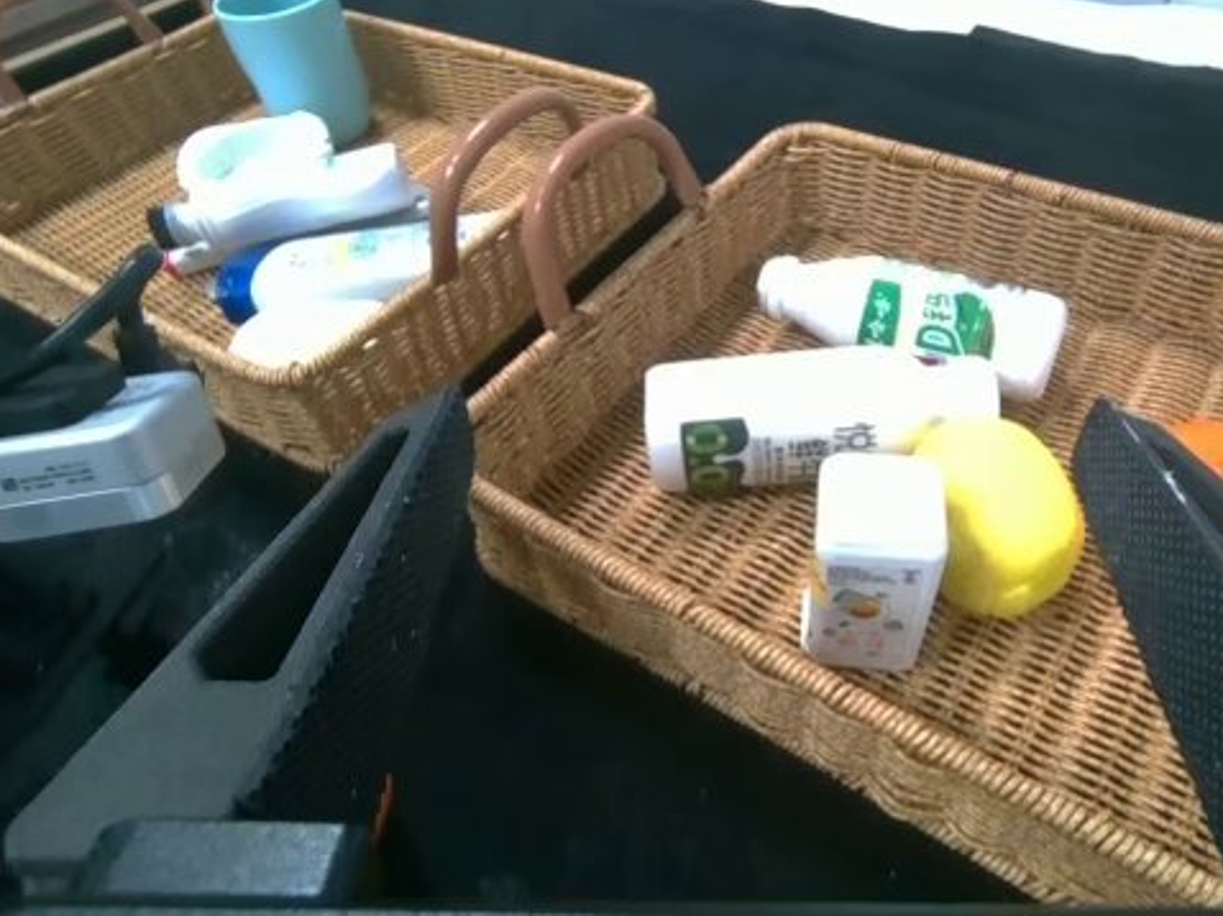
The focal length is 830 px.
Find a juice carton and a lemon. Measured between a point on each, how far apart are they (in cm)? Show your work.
Juice carton: pixel (873, 559), depth: about 26.6 cm
Lemon: pixel (1001, 515), depth: about 29.7 cm
Difference in the image plane: about 5.3 cm
Depth difference = 29.7 - 26.6 = 3.1 cm
Straight-line distance = sqrt(difference in the image plane^2 + depth difference^2) = sqrt(5.3^2 + 3.1^2) = 6.1 cm
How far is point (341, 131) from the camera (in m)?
0.606
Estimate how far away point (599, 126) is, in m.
0.372
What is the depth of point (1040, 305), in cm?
37.3
